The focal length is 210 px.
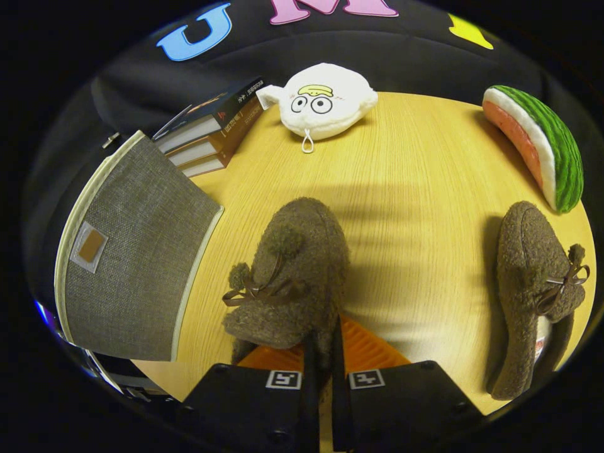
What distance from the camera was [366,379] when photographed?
5.5cm

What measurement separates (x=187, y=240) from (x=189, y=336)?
0.145 meters

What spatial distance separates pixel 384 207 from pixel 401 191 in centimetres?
3.5

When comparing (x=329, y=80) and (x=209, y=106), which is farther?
(x=209, y=106)

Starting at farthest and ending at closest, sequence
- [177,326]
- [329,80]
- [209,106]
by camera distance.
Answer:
[209,106], [329,80], [177,326]

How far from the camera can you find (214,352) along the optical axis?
0.181 metres

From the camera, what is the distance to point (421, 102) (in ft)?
1.096

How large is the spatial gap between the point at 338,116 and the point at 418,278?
10.47 inches

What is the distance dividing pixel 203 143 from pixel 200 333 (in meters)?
0.323

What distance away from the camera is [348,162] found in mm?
274

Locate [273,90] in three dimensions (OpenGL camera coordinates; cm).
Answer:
(-5.7, 26.5, -27.5)

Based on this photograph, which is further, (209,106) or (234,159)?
(234,159)

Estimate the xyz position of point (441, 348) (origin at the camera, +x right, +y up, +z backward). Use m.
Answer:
(0.113, -0.118, -0.113)

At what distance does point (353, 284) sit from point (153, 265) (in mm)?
215

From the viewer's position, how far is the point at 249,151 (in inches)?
14.79

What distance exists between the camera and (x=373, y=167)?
25.4 centimetres

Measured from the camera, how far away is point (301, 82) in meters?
0.252

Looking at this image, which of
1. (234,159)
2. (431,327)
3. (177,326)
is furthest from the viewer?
(234,159)

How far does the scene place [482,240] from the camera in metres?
0.149

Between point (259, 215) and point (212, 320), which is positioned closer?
point (212, 320)

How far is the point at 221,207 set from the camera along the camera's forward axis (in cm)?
29.1

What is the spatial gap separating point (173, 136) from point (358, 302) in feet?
1.295

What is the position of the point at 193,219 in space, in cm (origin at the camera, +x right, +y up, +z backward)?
(-14.0, 1.1, -24.0)
